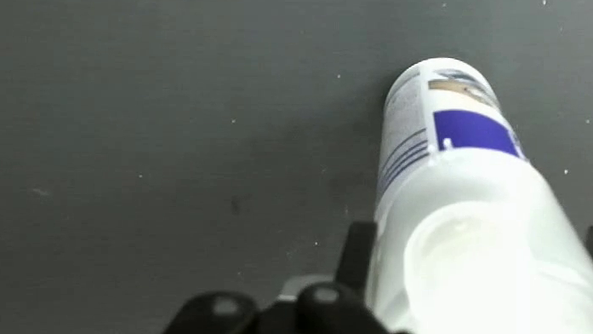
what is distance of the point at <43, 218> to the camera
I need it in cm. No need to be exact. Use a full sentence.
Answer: The point at <43, 218> has a depth from the camera of 40 cm.
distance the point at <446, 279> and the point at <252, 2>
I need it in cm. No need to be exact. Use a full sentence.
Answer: The estimated distance from the point at <252, 2> to the point at <446, 279> is 23 cm.
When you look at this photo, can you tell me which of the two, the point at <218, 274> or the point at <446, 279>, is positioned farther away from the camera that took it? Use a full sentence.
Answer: Given the point at <218, 274> and the point at <446, 279>, the farther one from the lens is the point at <218, 274>.
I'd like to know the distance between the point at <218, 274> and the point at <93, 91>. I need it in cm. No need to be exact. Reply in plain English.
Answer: Straight-line distance, the point at <218, 274> to the point at <93, 91>: 13 cm.
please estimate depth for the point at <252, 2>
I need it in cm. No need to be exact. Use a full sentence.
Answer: The camera sees the point at <252, 2> at a depth of 33 cm.
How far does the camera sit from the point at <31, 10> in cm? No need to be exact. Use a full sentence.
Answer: The camera is separated from the point at <31, 10> by 36 cm.
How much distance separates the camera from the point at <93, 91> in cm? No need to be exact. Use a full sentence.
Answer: Measured from the camera, the point at <93, 91> is 37 cm away.
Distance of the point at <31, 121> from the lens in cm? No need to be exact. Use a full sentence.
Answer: Measured from the camera, the point at <31, 121> is 38 cm away.
